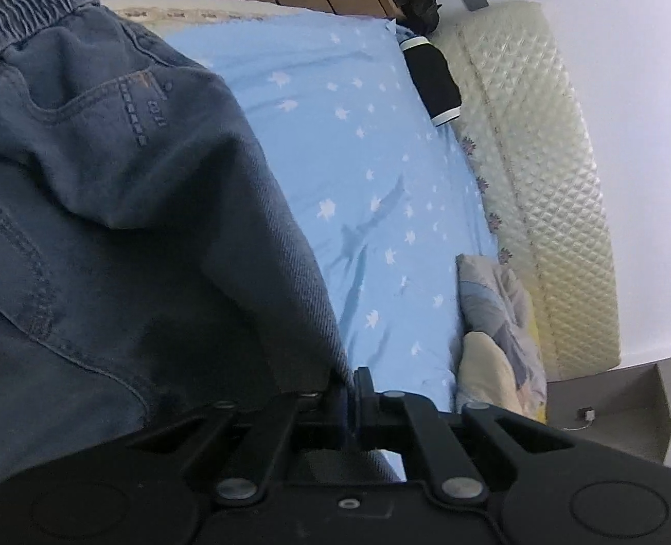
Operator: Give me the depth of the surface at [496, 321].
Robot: Roughly 0.792 m.
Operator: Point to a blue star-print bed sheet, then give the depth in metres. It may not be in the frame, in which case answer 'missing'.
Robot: [371, 180], 0.599 m
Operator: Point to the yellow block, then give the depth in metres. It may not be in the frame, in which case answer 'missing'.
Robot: missing
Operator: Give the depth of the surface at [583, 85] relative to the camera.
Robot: Roughly 1.111 m.
